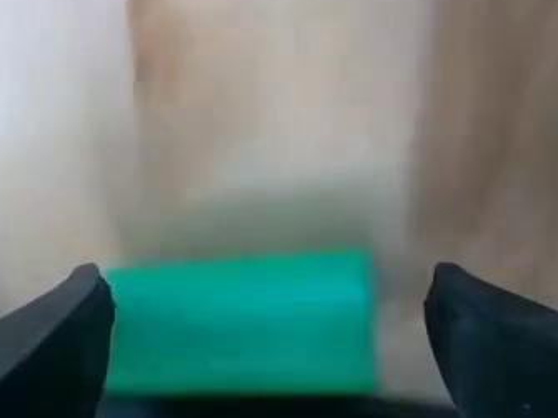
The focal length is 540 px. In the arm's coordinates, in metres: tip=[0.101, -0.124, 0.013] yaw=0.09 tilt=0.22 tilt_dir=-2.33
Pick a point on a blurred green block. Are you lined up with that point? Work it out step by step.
Blurred green block: pixel (239, 320)
Spot straight below the gripper: (268, 293)
Error right in the picture ≈ -0.005 m
Error up in the picture ≈ -0.004 m
Picture right, in the arm's axes = (cos(yaw), sin(yaw)) = (cos(0.09), sin(0.09)) = (0.996, 0.090)
Picture up, in the arm's axes = (-sin(yaw), cos(yaw)) = (-0.090, 0.996)
Move = error right × picture right + error up × picture up = -0.005 × (0.996, 0.090) + (-0.004) × (-0.090, 0.996) = (-0.005, -0.004) m
New position = tip + move = (0.101, -0.124) + (-0.005, -0.004) = (0.096, -0.128) m
Distance to move = √((-0.005)² + (-0.004)²) = 0.006 m
Lined up (within 0.02 m)? 0.006 < 0.02, so yes
